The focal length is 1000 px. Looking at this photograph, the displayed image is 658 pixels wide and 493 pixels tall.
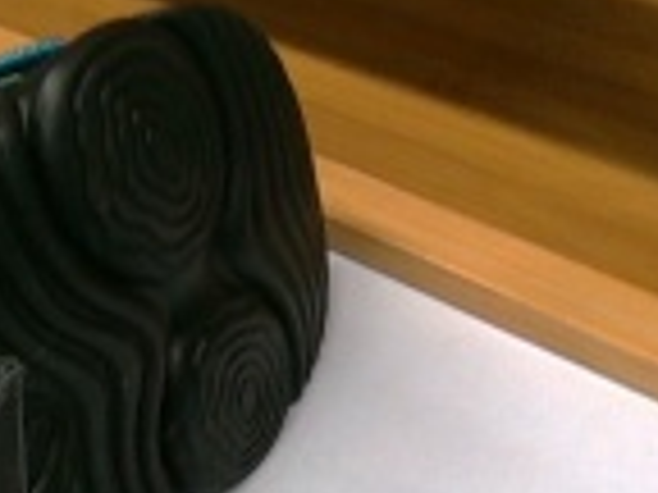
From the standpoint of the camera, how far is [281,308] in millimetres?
192

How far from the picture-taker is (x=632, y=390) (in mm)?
212

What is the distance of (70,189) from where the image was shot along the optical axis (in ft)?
0.46

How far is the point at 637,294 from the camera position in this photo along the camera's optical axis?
22.3 centimetres

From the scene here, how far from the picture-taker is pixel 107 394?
153 millimetres

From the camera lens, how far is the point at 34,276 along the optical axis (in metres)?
0.14

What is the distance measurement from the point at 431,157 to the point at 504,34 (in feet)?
0.24

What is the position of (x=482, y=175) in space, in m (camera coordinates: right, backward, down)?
(0.039, -0.264, -0.018)

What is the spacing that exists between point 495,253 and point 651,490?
0.07 meters

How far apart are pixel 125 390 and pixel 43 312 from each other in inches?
0.82

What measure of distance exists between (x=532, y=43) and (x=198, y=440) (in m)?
0.19

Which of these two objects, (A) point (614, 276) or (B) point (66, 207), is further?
(A) point (614, 276)

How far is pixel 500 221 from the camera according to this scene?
0.25 m

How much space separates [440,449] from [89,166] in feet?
0.31

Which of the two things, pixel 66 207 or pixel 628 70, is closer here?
pixel 66 207

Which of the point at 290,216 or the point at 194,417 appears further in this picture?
the point at 290,216

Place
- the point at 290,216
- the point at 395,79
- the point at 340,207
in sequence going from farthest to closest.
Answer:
the point at 395,79 > the point at 340,207 > the point at 290,216

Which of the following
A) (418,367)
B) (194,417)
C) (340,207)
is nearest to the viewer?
(194,417)

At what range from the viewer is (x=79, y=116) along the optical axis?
14.1 cm

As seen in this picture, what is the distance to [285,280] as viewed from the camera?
0.632ft

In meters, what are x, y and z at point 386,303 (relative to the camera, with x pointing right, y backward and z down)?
(0.013, -0.233, 0.014)

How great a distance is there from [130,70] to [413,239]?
0.338ft

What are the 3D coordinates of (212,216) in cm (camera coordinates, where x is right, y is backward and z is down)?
(-2.0, -17.0, -0.5)
